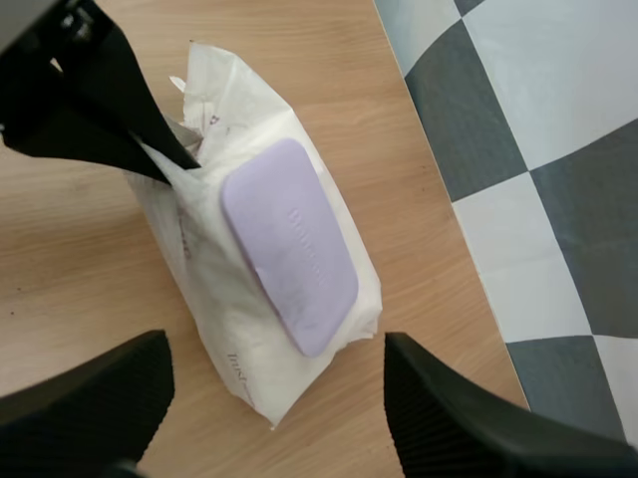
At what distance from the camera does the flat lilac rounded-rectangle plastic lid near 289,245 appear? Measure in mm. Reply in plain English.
Approximately 198 mm.

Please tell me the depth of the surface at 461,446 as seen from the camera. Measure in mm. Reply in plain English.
I'd say 67 mm.

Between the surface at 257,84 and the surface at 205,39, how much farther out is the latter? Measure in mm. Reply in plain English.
Roughly 102 mm farther from the camera.

